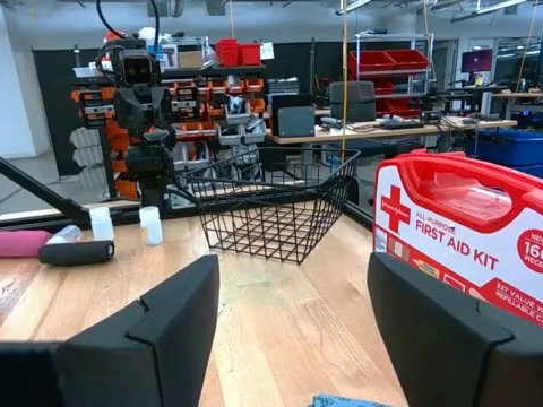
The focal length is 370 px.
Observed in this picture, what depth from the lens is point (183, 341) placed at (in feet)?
0.234

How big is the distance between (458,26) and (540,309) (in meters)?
6.193

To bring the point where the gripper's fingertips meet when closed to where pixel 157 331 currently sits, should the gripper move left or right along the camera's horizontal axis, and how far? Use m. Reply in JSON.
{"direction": "left", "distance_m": 0.025}

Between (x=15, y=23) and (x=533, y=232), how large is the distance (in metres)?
5.550

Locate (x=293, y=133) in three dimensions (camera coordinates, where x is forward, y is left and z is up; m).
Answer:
(2.354, -0.137, 0.445)

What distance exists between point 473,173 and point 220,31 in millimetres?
4875

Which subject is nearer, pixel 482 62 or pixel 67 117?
pixel 67 117

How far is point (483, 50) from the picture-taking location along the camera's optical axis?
199.36 inches

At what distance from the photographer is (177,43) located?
7.377 feet

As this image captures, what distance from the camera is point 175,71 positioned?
219.3 centimetres

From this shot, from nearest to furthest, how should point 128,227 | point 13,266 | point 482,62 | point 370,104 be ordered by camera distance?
point 13,266, point 128,227, point 370,104, point 482,62

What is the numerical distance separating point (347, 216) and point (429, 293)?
25.50 inches

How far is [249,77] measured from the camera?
7.501 ft

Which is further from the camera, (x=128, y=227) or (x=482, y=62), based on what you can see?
(x=482, y=62)

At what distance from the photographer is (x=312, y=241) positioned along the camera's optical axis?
0.605 m

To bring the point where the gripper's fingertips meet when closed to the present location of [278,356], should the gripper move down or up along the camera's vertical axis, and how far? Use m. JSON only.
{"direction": "down", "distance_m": 0.128}

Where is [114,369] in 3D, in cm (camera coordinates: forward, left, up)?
(4.5, 2.0, -2.1)

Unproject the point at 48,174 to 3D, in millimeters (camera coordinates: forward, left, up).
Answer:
(4461, 2811, 363)

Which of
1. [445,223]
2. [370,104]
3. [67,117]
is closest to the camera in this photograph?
[445,223]

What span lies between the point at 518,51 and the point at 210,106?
17.015 ft

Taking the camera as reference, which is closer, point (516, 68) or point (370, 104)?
point (370, 104)

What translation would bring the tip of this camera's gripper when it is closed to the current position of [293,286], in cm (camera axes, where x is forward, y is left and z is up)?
(36.4, -2.1, -8.8)

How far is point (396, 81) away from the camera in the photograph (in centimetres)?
495.8

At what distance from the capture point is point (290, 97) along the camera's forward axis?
2.313 metres

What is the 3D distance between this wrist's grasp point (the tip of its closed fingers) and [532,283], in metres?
0.221

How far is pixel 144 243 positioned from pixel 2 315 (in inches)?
9.27

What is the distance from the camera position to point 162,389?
6.1 centimetres
